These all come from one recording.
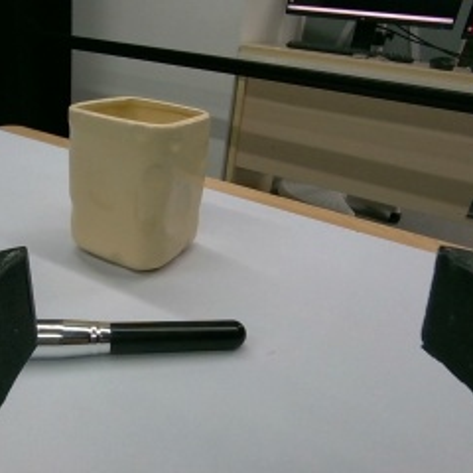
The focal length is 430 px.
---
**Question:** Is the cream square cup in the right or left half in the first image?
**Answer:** Left

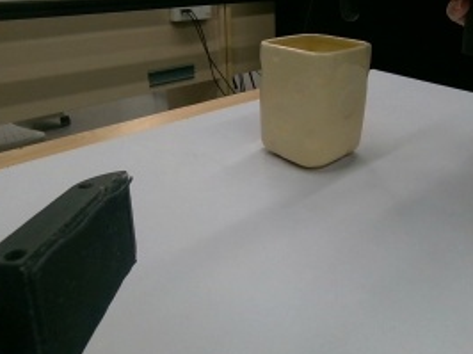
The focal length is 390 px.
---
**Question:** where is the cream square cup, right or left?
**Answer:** Right

